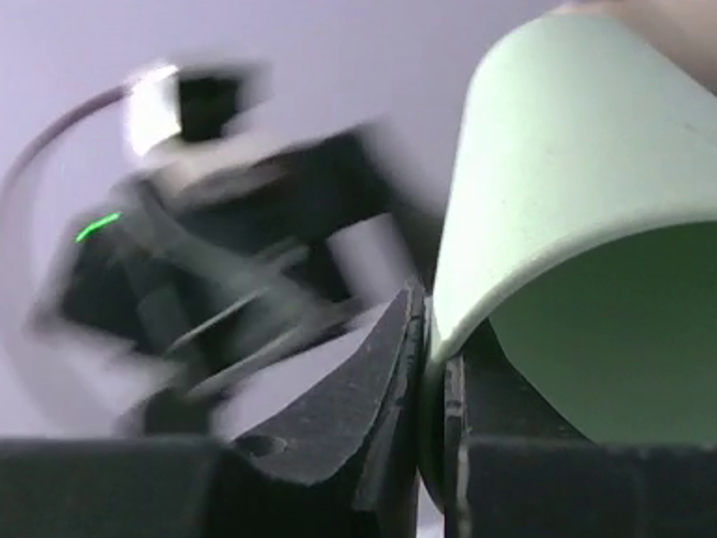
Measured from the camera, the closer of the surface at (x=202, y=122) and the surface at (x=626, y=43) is the surface at (x=626, y=43).
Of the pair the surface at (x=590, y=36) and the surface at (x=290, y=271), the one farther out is the surface at (x=290, y=271).
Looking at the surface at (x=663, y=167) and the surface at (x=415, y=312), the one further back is the surface at (x=415, y=312).
